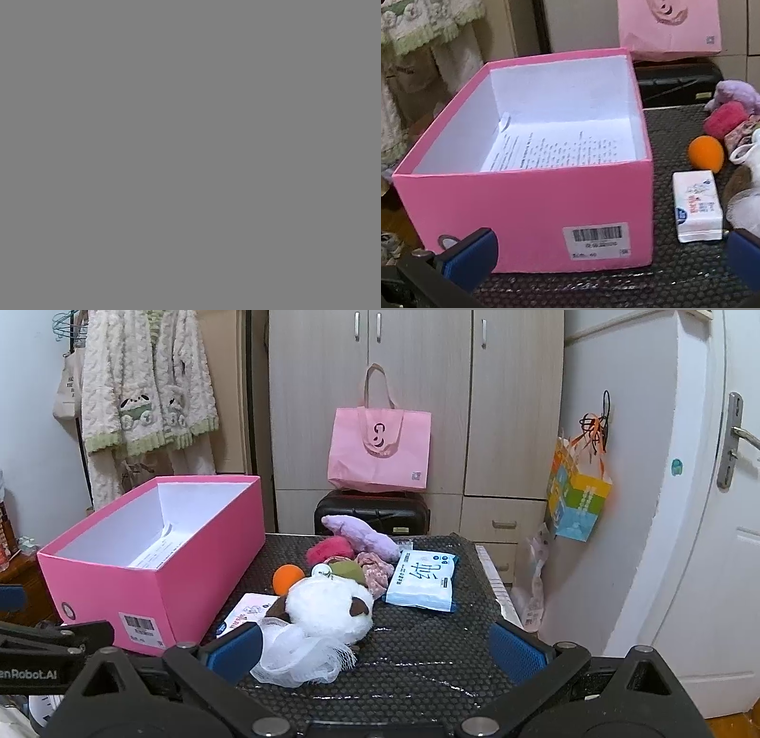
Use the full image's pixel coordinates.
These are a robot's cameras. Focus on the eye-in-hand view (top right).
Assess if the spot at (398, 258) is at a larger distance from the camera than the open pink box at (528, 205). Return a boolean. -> True
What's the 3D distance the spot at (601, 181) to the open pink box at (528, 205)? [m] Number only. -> 0.06
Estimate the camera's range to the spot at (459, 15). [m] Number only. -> 1.12
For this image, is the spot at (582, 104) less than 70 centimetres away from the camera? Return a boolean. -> True
